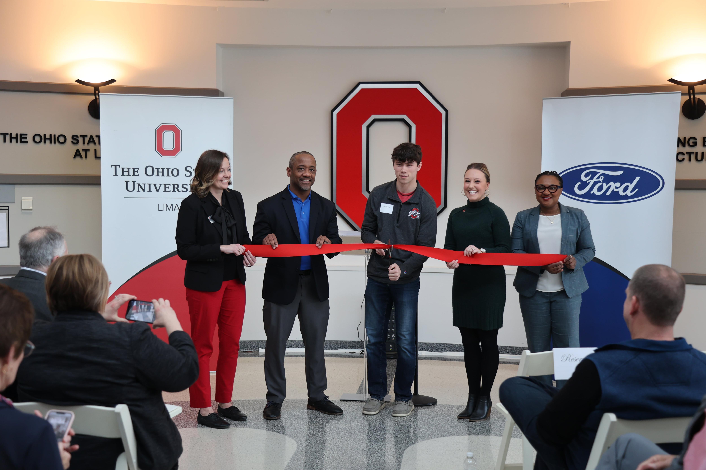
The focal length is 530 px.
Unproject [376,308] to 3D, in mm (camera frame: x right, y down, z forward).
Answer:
(167, 532, 3850)

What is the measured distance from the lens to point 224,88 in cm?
590

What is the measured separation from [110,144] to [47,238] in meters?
2.79

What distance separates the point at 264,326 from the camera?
12.9 feet

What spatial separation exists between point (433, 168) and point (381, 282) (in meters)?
2.37

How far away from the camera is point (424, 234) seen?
3781 millimetres

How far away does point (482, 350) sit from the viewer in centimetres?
376

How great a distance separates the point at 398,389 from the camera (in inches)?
152

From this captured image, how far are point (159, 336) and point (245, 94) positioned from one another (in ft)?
9.00

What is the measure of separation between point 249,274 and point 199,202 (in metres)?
2.38

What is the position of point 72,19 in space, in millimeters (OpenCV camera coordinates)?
(-2860, -2199, 5422)

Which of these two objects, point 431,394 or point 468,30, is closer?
point 431,394

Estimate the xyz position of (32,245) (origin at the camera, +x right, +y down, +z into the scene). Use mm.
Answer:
(-1466, 50, 2436)

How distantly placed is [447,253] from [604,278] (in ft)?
6.67

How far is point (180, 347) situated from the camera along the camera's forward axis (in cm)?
192

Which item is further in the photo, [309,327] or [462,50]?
[462,50]

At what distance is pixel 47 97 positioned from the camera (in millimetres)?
5453

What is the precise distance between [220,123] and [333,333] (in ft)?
8.32

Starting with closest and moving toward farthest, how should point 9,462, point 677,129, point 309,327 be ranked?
point 9,462, point 309,327, point 677,129

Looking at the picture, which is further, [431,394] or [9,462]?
[431,394]

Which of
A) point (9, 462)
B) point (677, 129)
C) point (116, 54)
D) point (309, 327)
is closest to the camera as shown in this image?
point (9, 462)

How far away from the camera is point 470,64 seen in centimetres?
574

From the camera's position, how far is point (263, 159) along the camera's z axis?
5945 mm
